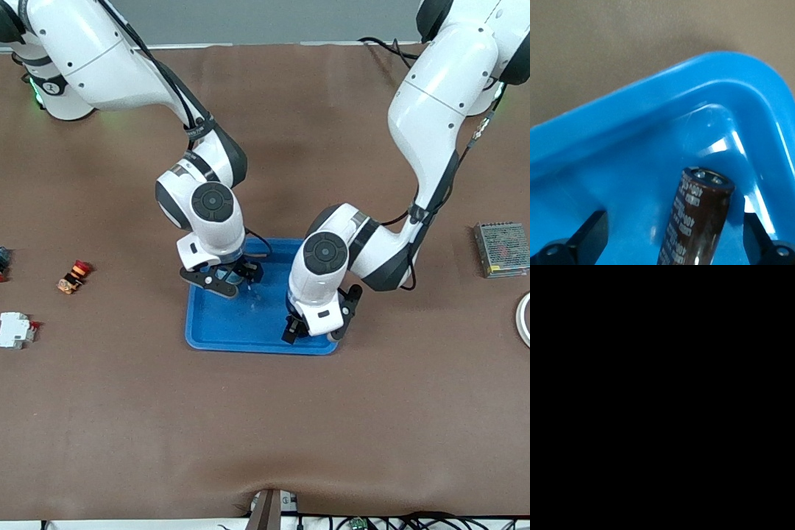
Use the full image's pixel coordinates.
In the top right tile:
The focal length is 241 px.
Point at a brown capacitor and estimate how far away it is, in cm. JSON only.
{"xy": [696, 225], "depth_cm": 11.9}
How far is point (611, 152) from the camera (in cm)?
13.7
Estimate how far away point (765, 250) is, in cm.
11.3
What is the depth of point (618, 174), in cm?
14.0
